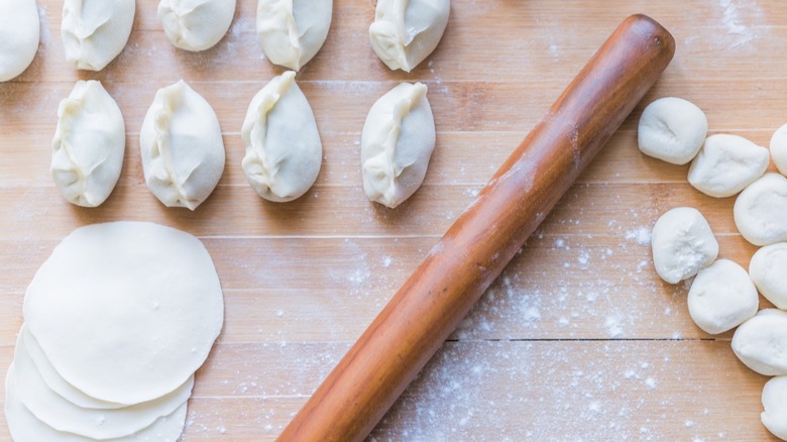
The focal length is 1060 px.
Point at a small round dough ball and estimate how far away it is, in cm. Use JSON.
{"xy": [682, 244], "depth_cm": 48.1}
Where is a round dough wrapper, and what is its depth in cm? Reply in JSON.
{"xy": [125, 309], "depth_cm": 48.1}
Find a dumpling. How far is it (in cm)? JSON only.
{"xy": [280, 141], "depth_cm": 47.7}
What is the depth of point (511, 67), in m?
0.496
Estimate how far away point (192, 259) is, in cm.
48.7
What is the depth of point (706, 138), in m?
0.492
